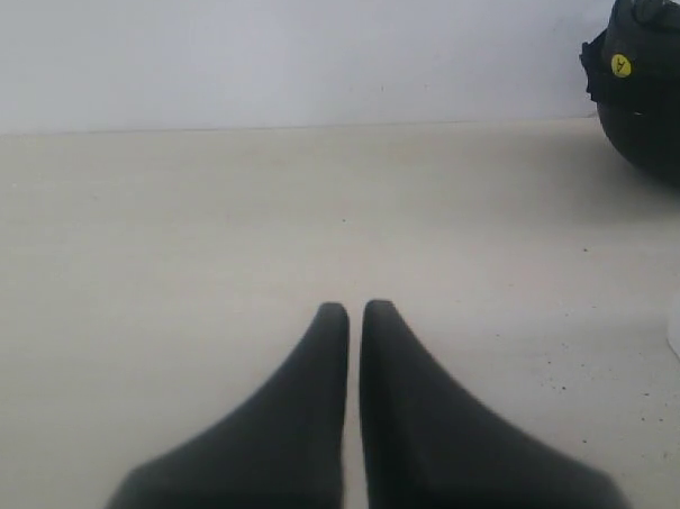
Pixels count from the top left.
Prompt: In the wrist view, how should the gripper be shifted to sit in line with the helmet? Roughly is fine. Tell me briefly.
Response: Adjust 9 in right and 1 in up.

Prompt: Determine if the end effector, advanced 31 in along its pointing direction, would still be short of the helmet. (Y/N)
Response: N

